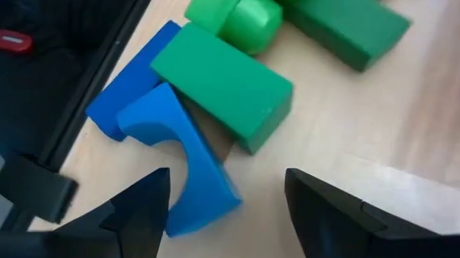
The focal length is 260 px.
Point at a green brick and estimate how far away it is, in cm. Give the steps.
Pixel: (227, 91)
Edges: (203, 107), (247, 56)
Span in the image = √((247 − 203)² + (107 − 56)²) = 67 px
Actual span ≈ 2.8 cm
Depth = focal length × actual span ÷ span in the image = 260 × 2.8 ÷ 67 = 10.9 cm
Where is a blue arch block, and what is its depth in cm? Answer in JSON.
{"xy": [205, 180], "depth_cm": 10.0}
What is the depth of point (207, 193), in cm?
9.9
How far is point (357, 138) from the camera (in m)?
0.117
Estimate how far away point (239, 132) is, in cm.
10.1
